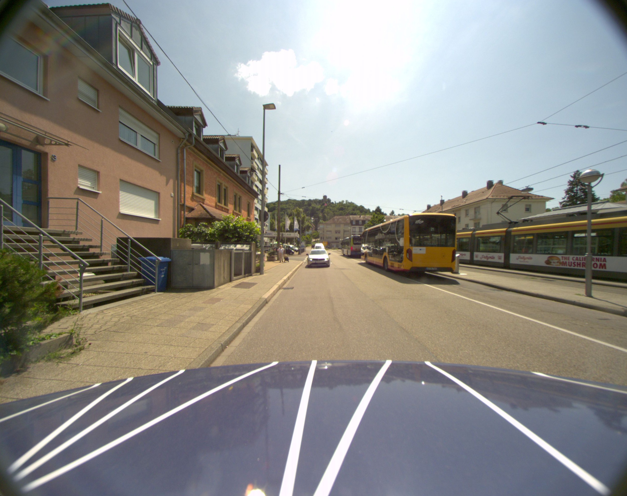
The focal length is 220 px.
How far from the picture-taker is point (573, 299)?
6862 mm

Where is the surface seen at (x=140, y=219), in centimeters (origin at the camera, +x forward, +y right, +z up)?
(931, -736, 130)

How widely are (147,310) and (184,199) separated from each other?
895 centimetres

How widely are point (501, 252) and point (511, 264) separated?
42.2 inches

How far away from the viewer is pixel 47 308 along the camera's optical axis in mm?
2525

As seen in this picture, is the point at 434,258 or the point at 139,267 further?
the point at 434,258

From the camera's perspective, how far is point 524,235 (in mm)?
14061

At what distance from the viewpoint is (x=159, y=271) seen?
21.4 ft

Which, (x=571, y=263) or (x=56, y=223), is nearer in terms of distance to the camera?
(x=56, y=223)

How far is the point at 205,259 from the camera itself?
7.03 m

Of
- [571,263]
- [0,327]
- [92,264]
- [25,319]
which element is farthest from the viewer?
[571,263]

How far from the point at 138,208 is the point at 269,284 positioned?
21.1ft

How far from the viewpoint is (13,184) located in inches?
221

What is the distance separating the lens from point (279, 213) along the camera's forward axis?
2332 centimetres

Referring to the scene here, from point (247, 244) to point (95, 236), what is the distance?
579cm

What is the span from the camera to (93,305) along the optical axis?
15.2ft

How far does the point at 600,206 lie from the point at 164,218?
128ft

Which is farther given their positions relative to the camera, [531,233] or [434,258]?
[531,233]

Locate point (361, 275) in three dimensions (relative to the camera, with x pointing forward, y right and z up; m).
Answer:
(13.43, 2.88, -1.51)

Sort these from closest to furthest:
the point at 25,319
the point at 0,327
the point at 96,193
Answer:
the point at 0,327
the point at 25,319
the point at 96,193

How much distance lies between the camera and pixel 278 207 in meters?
23.2

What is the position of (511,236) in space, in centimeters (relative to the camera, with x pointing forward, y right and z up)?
(1508, 1345, 98)

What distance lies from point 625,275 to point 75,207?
2100 cm
